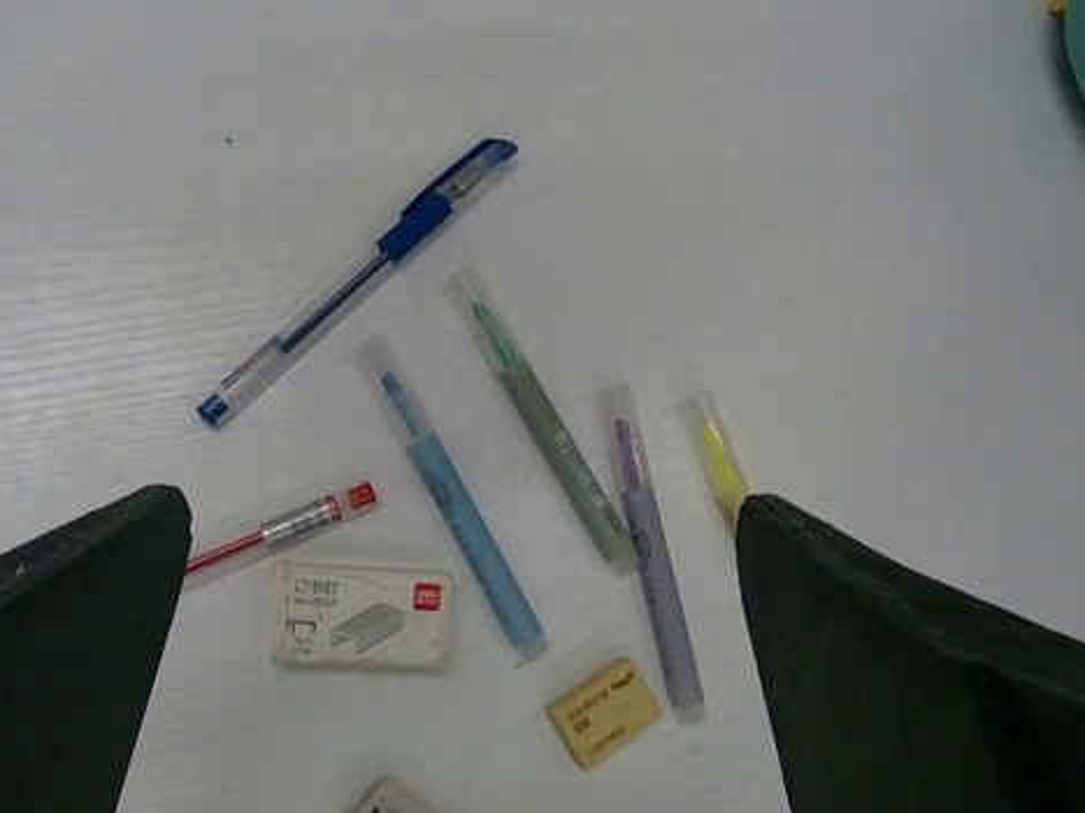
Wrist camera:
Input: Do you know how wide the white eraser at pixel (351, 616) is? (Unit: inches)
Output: Side to side, the width of the white eraser at pixel (351, 616) is about 1.2 inches.
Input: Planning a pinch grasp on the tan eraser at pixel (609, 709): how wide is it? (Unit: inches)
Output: To grasp the tan eraser at pixel (609, 709), the gripper must open about 0.9 inches.
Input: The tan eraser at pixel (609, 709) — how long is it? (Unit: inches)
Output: Along its longest axis, the tan eraser at pixel (609, 709) measures 1.3 inches.
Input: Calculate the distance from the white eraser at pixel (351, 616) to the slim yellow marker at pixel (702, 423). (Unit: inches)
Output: distance from the white eraser at pixel (351, 616) to the slim yellow marker at pixel (702, 423) is roughly 5.8 inches
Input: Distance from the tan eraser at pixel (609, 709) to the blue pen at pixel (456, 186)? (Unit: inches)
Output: The Euclidean distance from the blue pen at pixel (456, 186) to the tan eraser at pixel (609, 709) measures 7.4 inches.
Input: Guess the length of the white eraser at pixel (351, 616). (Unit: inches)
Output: At full length, the white eraser at pixel (351, 616) measures close to 2.1 inches.
